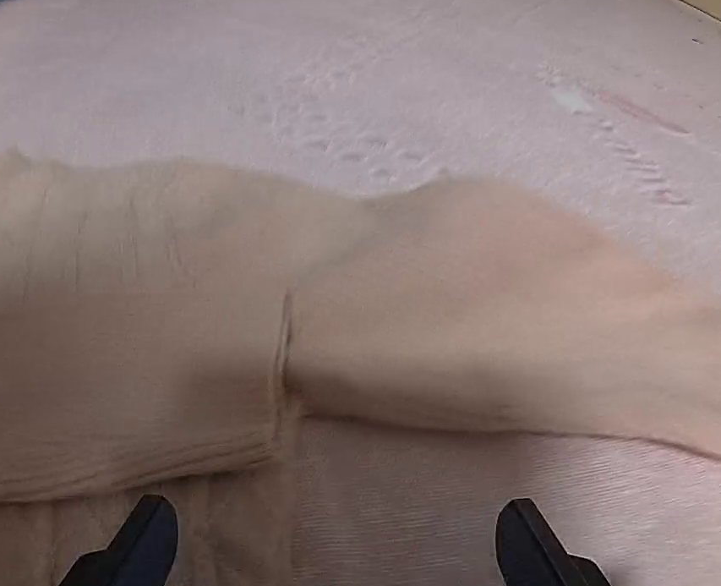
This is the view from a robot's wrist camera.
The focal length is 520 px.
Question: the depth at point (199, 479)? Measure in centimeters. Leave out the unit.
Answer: 13.6

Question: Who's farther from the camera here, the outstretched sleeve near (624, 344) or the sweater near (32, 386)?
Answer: outstretched sleeve

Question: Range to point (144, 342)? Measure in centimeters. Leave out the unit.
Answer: 16.7

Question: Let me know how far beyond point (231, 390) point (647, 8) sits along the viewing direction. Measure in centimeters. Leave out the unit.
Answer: 77.4

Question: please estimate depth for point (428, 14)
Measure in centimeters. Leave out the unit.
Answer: 54.9

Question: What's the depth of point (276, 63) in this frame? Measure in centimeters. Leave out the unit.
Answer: 39.3

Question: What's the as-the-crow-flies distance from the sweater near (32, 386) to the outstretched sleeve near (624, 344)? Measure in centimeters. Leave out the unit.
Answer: 21.8

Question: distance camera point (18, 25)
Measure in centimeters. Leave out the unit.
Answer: 67.1

